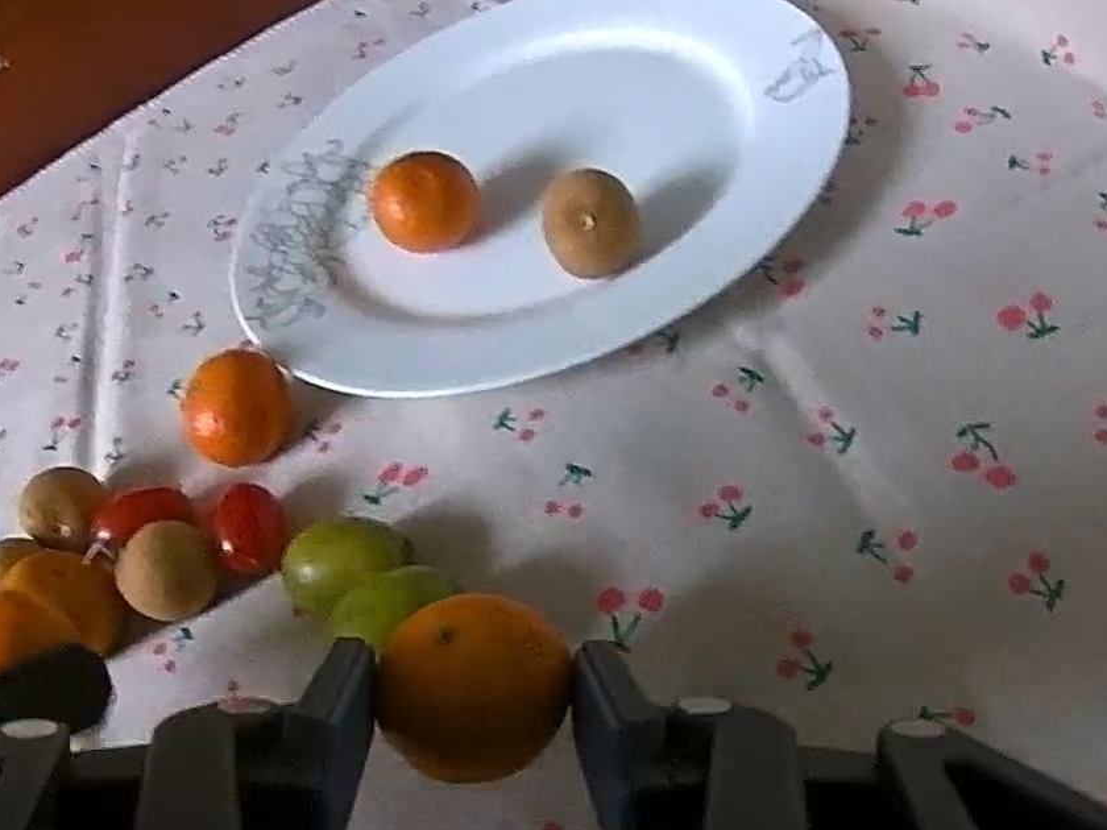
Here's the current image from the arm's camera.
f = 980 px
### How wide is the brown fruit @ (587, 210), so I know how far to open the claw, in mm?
25 millimeters.

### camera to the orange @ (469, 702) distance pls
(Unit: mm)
128 millimeters.

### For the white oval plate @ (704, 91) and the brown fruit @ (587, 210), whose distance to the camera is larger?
The white oval plate.

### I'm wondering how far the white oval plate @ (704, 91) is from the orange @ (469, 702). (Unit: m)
0.23 meters.

